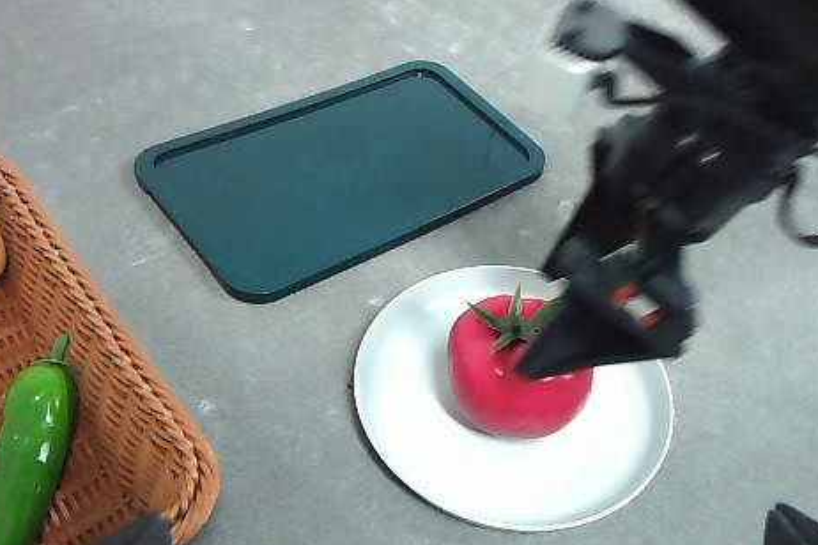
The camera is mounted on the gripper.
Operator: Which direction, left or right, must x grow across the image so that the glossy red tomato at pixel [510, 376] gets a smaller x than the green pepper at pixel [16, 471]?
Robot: Left
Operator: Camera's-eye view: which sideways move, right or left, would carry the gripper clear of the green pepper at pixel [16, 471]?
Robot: Right
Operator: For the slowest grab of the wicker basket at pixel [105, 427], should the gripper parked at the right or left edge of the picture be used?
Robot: Right
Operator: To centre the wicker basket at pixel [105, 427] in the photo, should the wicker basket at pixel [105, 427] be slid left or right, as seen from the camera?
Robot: Right
